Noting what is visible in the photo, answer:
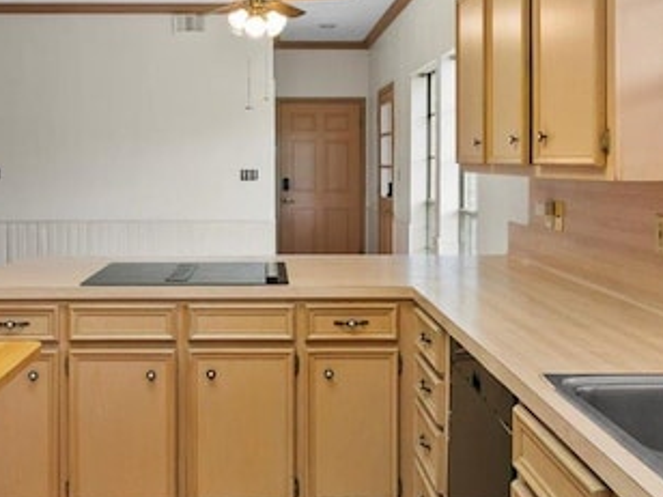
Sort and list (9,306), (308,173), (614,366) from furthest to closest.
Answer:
1. (308,173)
2. (9,306)
3. (614,366)

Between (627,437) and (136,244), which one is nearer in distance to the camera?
(627,437)

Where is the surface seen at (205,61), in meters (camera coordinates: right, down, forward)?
(-1.13, -1.67, 6.91)

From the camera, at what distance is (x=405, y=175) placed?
657cm

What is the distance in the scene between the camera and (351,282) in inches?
118

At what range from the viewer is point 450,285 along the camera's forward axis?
292cm

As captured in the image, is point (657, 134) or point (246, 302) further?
point (246, 302)

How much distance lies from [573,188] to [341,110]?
6136 millimetres

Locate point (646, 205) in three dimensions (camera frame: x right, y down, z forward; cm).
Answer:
(92, -13, 238)

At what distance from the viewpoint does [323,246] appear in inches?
355

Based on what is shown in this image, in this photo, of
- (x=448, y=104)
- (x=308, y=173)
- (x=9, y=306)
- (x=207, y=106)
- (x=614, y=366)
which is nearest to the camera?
(x=614, y=366)

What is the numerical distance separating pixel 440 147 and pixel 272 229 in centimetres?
212

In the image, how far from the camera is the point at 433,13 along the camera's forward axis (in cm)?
537

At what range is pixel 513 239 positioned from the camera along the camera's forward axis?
3503 mm

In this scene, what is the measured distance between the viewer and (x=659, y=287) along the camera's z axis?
2.33 metres

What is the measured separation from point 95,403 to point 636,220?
1954 millimetres

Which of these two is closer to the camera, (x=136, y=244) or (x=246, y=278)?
(x=246, y=278)

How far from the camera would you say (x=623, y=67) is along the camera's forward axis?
1.88 m

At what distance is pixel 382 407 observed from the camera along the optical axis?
3004 millimetres

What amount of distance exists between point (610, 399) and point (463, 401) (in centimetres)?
65

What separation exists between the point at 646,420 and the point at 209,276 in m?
1.83

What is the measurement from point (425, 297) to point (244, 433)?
87cm

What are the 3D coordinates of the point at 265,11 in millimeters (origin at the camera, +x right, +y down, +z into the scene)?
(-418, -1503, 4912)
